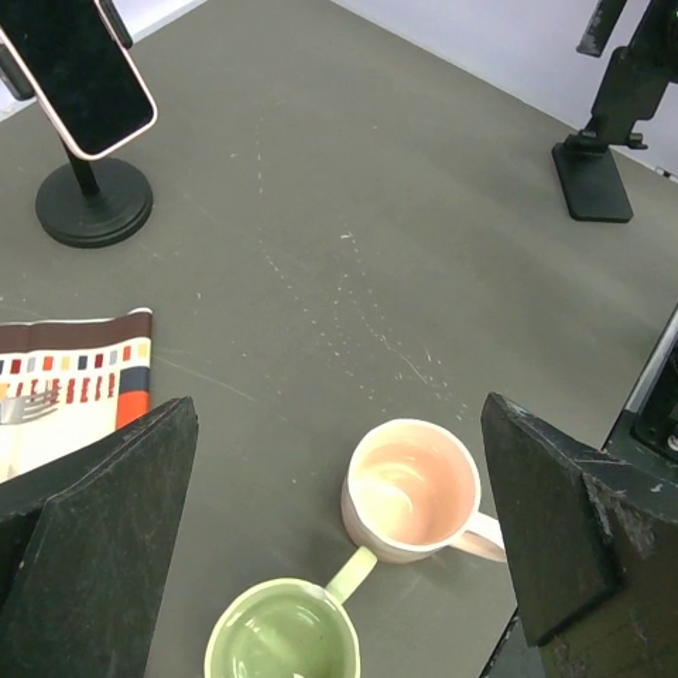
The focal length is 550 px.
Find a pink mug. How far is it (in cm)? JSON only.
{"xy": [413, 480], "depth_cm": 44.0}
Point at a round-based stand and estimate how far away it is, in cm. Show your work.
Position in the image: (79, 218)
Endpoints: (37, 212), (152, 195)
Span in the image = √((152 - 37)² + (212 - 195)²) = 116 px
True span ≈ 11.0 cm
Depth = focal length · true span / span in the image = 550 · 11.0 / 116 = 52.2 cm
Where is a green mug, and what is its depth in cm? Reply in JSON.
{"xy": [287, 627], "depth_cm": 38.2}
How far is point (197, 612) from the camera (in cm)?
39.3
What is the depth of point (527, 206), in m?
0.610
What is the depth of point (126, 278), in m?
0.523
